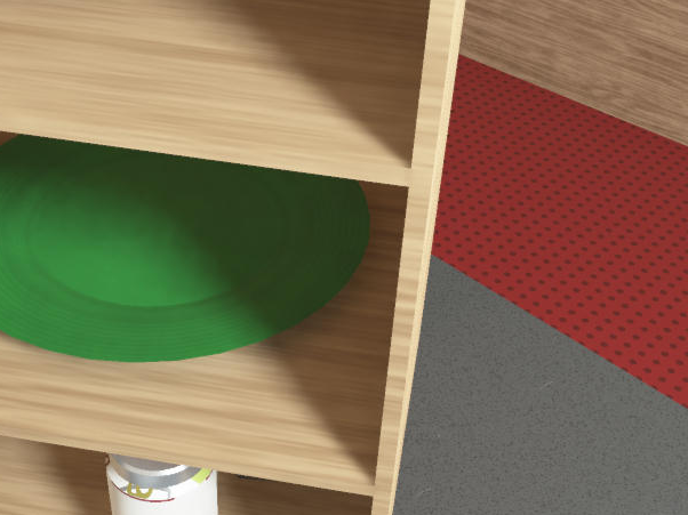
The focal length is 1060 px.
From the viewpoint of this photo, the plate @ <154, 249> is 0.642 metres away.
Out of point <30, 275> and point <613, 493>, the one further from the camera is point <613, 493>.
For point <500, 126> versus point <228, 214>, closer to the camera is point <228, 214>.
